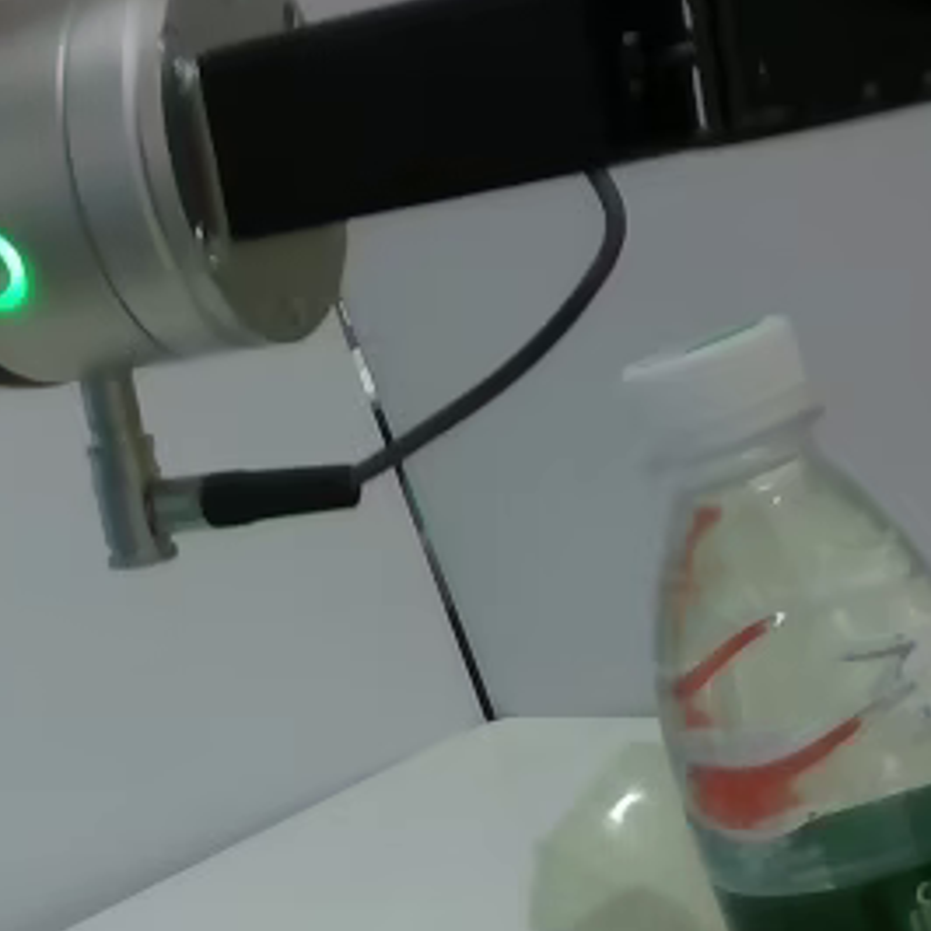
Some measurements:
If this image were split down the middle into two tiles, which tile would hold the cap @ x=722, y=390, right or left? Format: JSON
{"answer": "right"}
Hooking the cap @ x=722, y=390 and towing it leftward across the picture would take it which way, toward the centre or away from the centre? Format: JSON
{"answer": "toward the centre"}
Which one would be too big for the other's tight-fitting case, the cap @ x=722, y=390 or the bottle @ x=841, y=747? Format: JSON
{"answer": "the bottle"}
